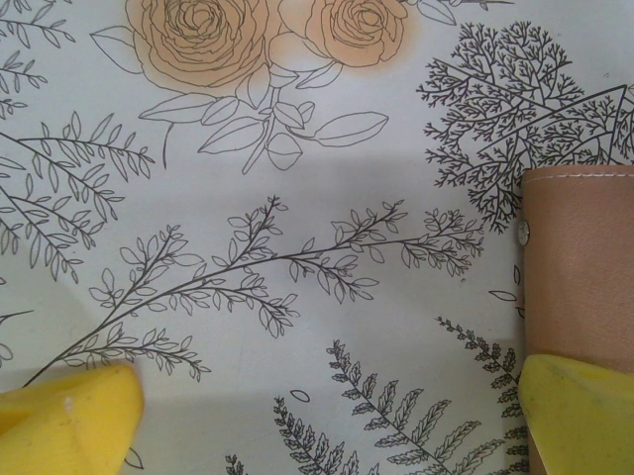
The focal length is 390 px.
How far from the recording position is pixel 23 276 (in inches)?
3.68

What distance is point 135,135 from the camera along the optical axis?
9.8 centimetres

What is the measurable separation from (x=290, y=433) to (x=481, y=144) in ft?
0.301

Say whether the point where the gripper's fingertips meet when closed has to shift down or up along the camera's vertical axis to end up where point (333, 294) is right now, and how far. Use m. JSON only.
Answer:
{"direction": "up", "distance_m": 0.020}

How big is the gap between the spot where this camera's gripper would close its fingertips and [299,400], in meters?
0.010

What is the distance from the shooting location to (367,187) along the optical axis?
0.335ft

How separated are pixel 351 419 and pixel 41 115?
0.110 metres

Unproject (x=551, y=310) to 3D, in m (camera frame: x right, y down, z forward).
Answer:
(0.056, 0.018, 0.093)

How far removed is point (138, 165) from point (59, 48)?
0.036m

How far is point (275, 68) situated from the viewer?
0.102 metres

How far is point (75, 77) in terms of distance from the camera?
9.8 cm

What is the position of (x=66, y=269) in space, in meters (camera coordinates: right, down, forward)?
(-0.063, 0.008, 0.094)

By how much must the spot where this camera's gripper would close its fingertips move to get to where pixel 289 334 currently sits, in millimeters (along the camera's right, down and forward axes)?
(-10, -10, 4)

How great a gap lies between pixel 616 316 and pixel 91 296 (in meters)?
0.127

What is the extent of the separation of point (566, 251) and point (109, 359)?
115 millimetres

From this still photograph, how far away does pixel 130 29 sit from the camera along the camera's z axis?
0.328 ft

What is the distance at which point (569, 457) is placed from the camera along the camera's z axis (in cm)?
7.6

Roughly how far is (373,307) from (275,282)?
0.026 m

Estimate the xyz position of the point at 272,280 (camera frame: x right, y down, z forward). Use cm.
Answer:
(-1.2, 1.1, 9.8)

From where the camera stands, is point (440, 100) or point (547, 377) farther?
point (440, 100)

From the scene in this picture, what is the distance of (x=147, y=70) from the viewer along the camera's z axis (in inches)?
3.92

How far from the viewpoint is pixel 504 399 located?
10.1cm

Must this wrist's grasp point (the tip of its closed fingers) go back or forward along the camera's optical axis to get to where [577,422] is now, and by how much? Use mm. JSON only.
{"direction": "back", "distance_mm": 20}
